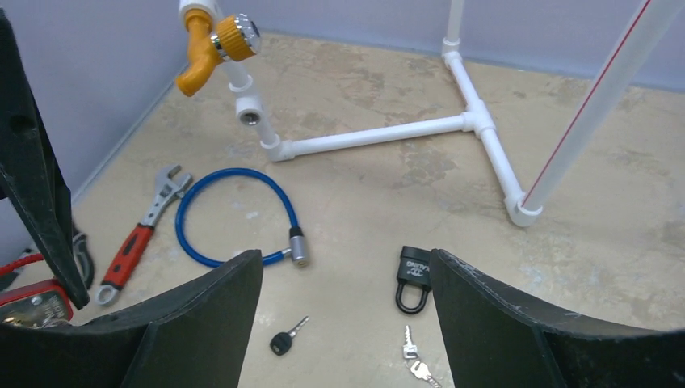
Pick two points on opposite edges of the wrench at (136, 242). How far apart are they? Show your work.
Actual size ≈ 25.6 cm
Opposite edges: (101, 304), (180, 166)
Size in the image = sqrt((180 - 101)^2 + (304 - 166)^2) = 159 px
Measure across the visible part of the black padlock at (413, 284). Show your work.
Actual size ≈ 8.8 cm
Opposite edges: (411, 314), (416, 248)
Size in the image = sqrt((416 - 411)^2 + (314 - 248)^2) = 66 px
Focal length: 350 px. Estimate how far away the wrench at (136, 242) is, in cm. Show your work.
Depth = focal length * actual size / size in the image = 350 * 25.6 / 159 = 56.4 cm
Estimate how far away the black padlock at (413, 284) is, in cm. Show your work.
Depth = focal length * actual size / size in the image = 350 * 8.8 / 66 = 46.7 cm
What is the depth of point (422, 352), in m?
0.448
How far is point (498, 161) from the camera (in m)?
0.552
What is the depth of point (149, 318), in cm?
7.3
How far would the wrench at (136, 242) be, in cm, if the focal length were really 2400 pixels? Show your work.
Depth = focal length * actual size / size in the image = 2400 * 25.6 / 159 = 386.4 cm
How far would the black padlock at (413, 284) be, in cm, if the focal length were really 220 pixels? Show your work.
Depth = focal length * actual size / size in the image = 220 * 8.8 / 66 = 29.3 cm
